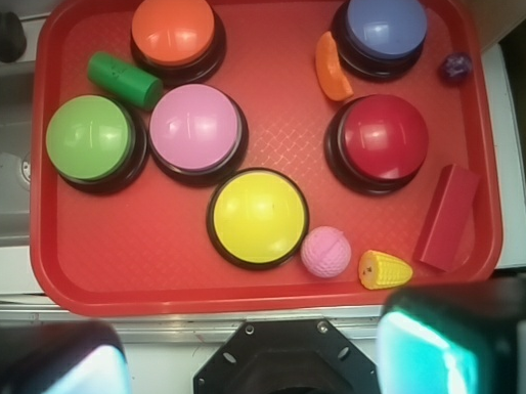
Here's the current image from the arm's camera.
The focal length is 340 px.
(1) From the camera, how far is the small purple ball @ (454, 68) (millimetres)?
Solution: Roughly 290 millimetres from the viewpoint.
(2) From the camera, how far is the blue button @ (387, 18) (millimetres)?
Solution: Roughly 277 millimetres from the viewpoint.
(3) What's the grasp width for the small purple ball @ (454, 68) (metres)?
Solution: It measures about 0.028 metres.
